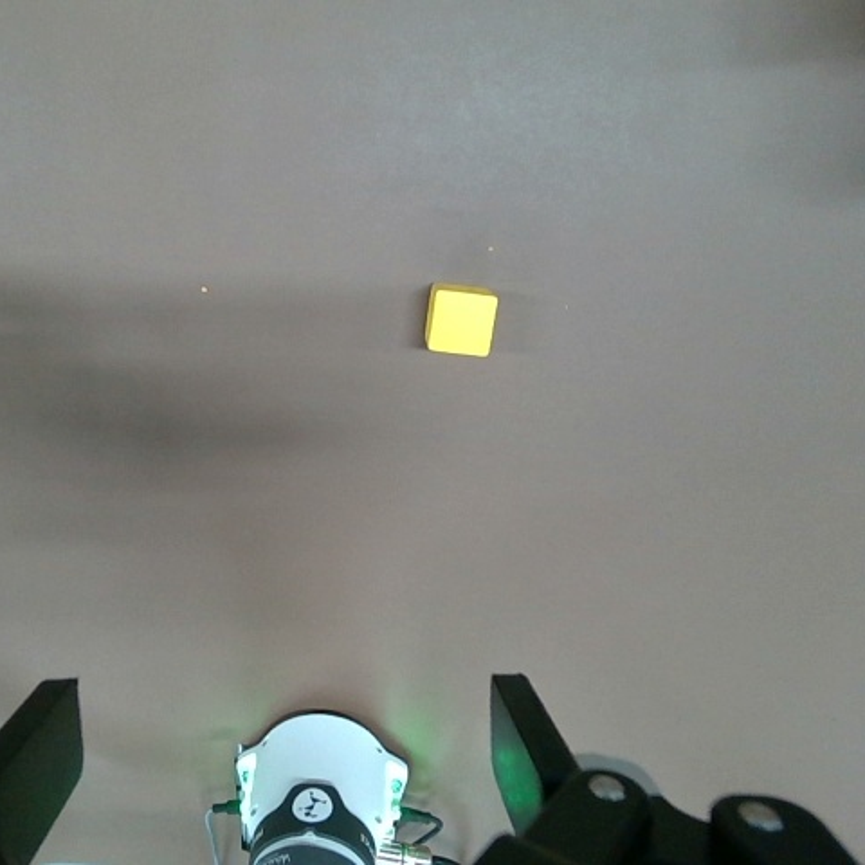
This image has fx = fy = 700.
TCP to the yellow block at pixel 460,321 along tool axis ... 41.0 centimeters
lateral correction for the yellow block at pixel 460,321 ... right by 11.7 centimeters
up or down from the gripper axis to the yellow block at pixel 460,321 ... up
